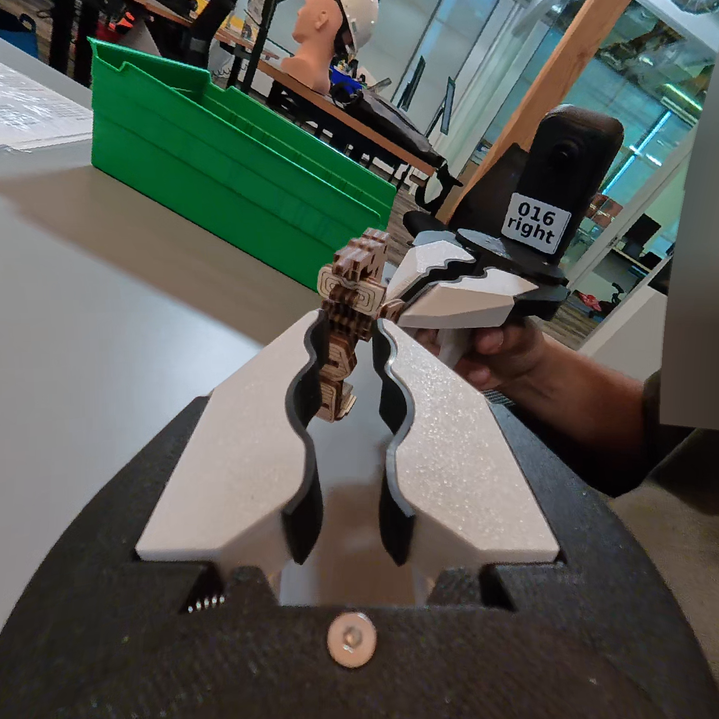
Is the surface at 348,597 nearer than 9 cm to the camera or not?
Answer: no
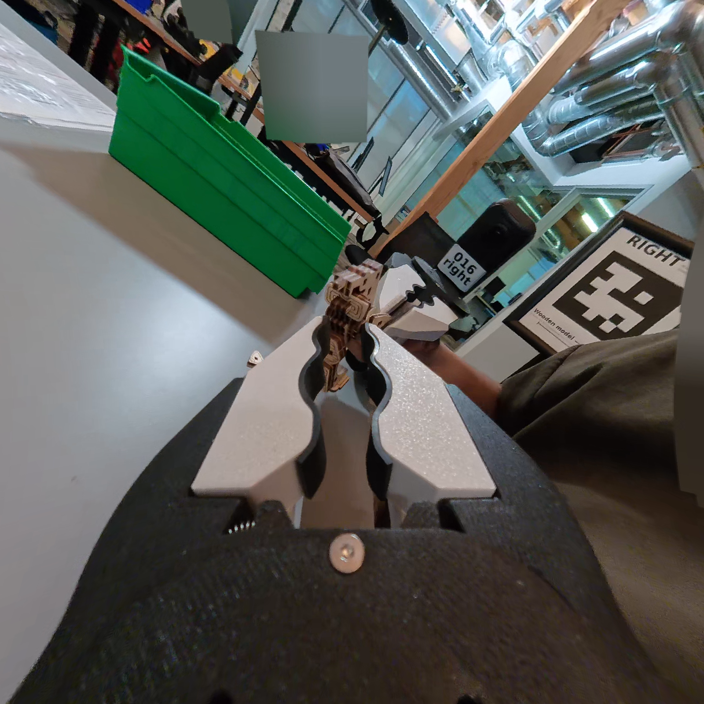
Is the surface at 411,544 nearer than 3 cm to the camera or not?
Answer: no
